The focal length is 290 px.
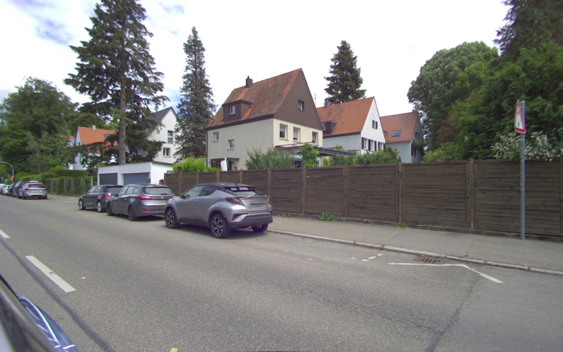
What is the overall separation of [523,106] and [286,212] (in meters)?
8.24

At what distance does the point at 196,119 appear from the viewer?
114 ft

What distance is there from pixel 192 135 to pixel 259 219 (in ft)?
90.7

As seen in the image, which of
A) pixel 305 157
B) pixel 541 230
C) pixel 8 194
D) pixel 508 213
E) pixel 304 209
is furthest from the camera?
pixel 8 194

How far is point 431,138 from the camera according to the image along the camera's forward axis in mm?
43283

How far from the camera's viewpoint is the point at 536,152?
6880 millimetres

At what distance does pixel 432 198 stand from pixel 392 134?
40.9m

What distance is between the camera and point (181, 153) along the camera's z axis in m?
35.2

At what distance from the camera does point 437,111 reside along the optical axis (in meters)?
41.6

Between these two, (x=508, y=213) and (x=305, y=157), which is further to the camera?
(x=305, y=157)

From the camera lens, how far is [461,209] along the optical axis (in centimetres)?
802

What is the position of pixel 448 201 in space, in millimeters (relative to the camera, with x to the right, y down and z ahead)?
(4822, 720, 8217)

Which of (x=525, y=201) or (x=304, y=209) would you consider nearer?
(x=525, y=201)

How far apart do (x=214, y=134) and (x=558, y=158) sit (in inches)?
1042

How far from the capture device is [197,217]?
8639 millimetres

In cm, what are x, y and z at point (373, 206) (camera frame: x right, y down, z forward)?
(317, 103, 965)

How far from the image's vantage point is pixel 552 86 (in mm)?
7613

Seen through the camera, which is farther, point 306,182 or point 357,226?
point 306,182

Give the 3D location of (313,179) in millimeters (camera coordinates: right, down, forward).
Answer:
(1398, 172, 11315)

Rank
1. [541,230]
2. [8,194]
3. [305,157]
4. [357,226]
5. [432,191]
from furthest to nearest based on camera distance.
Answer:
1. [8,194]
2. [305,157]
3. [357,226]
4. [432,191]
5. [541,230]

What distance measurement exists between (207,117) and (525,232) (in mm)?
32922

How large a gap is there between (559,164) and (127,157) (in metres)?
40.1

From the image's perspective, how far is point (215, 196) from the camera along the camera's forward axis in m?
8.31
